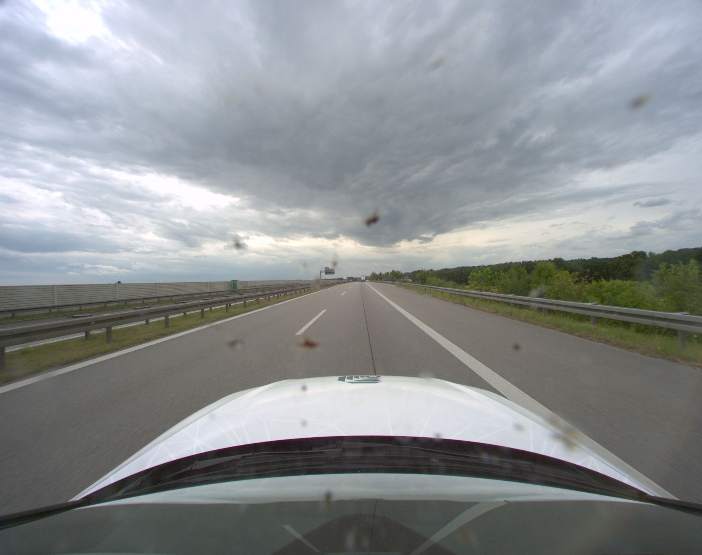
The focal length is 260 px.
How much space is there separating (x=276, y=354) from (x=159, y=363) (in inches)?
83.4

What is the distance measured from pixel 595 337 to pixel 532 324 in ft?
6.90

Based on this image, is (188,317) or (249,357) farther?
(188,317)

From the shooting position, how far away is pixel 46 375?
14.6ft

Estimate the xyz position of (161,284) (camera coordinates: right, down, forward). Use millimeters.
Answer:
(-22964, 1060, 31078)

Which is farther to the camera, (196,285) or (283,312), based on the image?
(196,285)

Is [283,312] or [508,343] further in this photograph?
[283,312]

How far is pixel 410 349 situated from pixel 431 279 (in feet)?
119

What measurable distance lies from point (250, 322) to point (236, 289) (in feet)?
144

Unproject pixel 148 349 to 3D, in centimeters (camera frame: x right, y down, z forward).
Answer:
(-477, 168, 604)

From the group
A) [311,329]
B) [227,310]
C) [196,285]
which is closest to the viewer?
[311,329]

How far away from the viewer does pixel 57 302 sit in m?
20.3

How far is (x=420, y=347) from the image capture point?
5827mm

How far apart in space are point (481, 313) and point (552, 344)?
5.24 m

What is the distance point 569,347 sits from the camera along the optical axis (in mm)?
5513

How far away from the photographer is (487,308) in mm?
11582

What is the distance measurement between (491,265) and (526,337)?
2108 centimetres

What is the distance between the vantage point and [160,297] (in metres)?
29.1

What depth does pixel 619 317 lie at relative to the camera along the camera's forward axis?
20.2 ft

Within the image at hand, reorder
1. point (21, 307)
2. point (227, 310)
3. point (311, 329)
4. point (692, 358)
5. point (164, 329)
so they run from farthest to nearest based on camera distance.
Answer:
point (21, 307) > point (227, 310) > point (164, 329) > point (311, 329) > point (692, 358)

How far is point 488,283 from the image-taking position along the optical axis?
24.5 meters

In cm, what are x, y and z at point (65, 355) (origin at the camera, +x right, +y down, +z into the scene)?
(-628, 169, 568)

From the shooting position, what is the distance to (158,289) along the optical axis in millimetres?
30594
